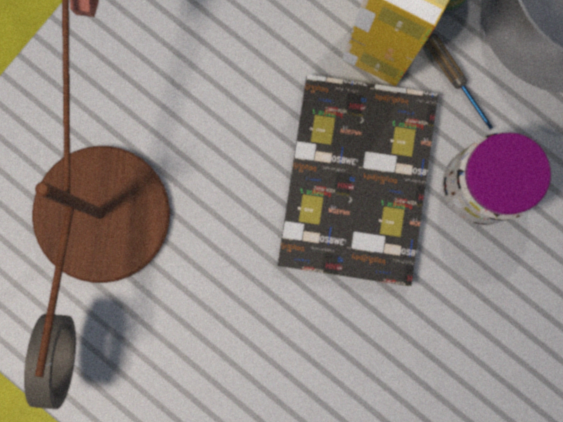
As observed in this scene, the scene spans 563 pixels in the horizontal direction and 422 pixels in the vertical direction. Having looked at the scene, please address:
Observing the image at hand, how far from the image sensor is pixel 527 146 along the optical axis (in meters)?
0.750

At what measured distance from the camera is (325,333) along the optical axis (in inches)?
32.43

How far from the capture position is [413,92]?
2.736ft

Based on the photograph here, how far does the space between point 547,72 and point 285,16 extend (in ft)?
0.964

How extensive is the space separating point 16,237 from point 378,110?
433 millimetres

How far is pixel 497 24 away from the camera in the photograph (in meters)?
0.817

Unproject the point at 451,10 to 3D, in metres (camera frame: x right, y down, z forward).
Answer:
(0.192, -0.226, 0.850)

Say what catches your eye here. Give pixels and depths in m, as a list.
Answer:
- box [403,4]: 0.657 m
- book [358,180]: 0.823 m
- jar [497,178]: 0.746 m

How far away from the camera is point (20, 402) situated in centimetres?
156.0

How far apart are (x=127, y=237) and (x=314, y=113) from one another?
0.250 meters

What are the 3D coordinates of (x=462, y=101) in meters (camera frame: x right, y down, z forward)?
(0.205, -0.124, 0.853)

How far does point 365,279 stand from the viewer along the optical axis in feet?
2.722

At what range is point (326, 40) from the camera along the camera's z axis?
85.7 cm

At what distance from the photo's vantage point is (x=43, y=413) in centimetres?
155.9

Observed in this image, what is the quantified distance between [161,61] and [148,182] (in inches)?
5.65
